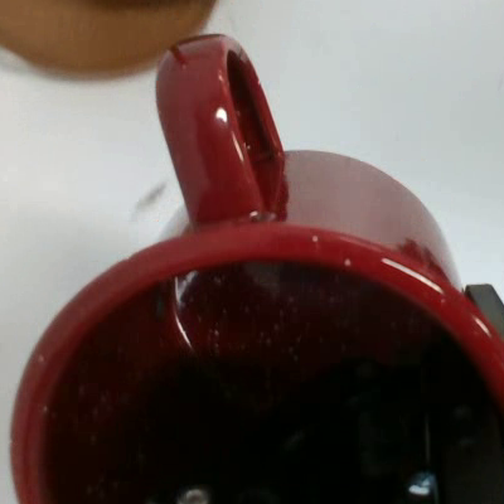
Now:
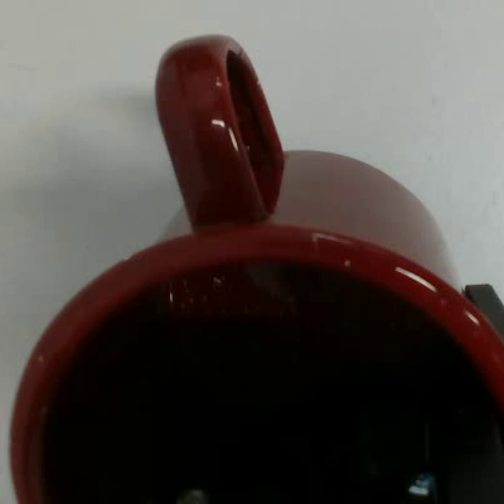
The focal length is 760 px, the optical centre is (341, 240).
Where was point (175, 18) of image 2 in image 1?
hidden
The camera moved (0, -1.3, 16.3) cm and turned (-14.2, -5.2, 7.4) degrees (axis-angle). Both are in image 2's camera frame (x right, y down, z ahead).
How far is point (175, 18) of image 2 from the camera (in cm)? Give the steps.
In image 1: hidden, so can't triangulate
Depth by eye ≈ 23.3 cm
